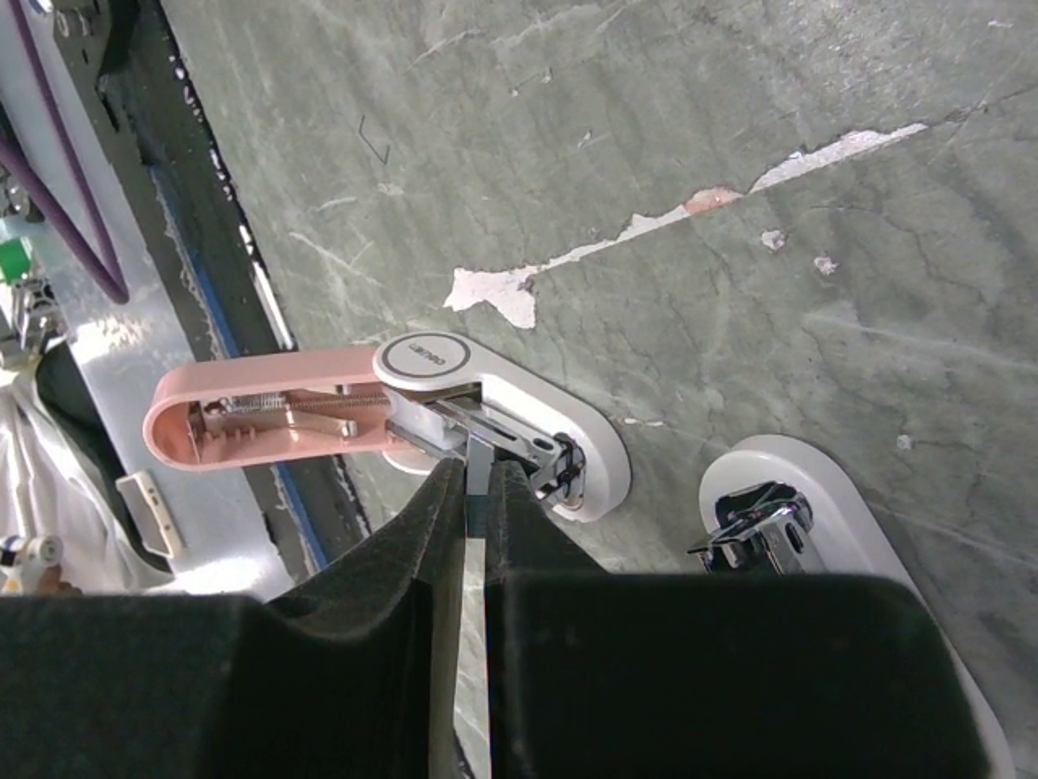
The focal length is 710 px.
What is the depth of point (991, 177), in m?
0.084
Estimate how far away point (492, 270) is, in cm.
16.2
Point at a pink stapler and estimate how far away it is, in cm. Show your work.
Position in the image: (422, 398)
Opposite edges: (161, 381), (620, 441)
Span in the image = sqrt((620 - 161)**2 + (441 - 381)**2) = 463 px
True span ~ 10.4 cm
Distance from the camera = focal length * true span / span in the image = 710 * 10.4 / 463 = 15.9 cm
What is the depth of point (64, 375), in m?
0.898
